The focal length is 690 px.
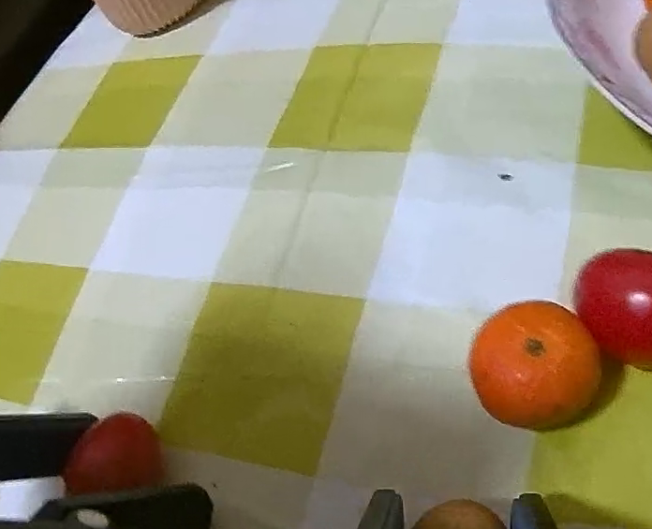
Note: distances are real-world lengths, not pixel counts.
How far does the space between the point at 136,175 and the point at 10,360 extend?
0.283ft

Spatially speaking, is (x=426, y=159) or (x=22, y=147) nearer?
(x=426, y=159)

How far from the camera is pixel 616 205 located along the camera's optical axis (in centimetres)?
19.9

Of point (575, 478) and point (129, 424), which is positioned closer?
point (575, 478)

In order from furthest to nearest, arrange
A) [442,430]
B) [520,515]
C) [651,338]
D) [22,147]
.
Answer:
1. [22,147]
2. [442,430]
3. [651,338]
4. [520,515]

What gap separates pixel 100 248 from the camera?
0.843 feet

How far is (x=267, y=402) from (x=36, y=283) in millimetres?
119

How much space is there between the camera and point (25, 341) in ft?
0.804

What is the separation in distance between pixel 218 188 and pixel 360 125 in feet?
0.182

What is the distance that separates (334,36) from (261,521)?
0.193 meters

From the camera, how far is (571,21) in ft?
0.677

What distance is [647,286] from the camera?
15.6 centimetres

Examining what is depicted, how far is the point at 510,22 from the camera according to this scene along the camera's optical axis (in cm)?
25.6

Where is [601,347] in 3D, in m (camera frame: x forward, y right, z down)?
(0.167, 0.070, 0.021)

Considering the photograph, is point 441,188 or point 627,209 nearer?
point 627,209

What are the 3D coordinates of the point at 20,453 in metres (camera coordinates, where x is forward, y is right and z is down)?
(0.175, -0.086, 0.049)

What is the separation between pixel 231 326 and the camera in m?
0.219

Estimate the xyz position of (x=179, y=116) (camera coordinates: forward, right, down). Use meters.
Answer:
(0.285, -0.062, -0.062)

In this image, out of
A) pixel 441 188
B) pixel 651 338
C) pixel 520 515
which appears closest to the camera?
pixel 520 515

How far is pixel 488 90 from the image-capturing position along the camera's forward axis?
239 millimetres

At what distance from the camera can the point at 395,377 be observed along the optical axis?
0.192m

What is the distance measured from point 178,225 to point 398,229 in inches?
3.25

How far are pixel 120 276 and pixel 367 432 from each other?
0.370 ft
